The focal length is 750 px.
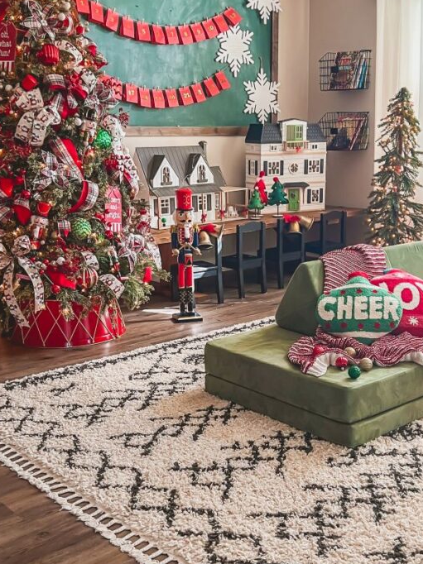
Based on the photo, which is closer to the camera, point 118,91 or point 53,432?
point 53,432

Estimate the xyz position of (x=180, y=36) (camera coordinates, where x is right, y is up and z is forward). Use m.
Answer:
(-0.24, 1.92, 5.87)

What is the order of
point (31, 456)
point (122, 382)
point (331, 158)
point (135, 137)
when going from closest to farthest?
1. point (31, 456)
2. point (122, 382)
3. point (135, 137)
4. point (331, 158)

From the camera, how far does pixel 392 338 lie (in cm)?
331

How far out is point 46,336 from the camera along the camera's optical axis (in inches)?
174

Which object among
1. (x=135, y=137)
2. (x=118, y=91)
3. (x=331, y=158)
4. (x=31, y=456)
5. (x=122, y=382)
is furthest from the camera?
(x=331, y=158)

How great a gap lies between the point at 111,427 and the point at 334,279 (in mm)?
1202

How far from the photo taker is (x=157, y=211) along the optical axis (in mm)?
5430

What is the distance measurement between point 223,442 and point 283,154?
366 cm

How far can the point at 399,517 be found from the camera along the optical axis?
2.43 m

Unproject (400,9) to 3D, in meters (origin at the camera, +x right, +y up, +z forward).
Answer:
(1.55, 2.24, 6.09)

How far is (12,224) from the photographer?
4.10 meters

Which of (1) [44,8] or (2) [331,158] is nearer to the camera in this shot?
(1) [44,8]

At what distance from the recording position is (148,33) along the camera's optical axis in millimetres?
5661

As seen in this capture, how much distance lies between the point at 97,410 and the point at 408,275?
156cm

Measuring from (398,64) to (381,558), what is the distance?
4822 mm

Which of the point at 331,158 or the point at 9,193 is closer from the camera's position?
the point at 9,193

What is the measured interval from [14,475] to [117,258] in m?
1.73

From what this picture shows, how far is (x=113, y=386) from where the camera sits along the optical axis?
3711 millimetres

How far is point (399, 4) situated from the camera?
6.12 meters

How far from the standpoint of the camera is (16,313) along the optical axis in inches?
168

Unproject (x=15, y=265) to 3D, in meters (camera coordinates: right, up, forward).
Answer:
(-1.06, 0.09, 4.14)

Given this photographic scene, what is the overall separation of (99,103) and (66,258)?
0.88 m
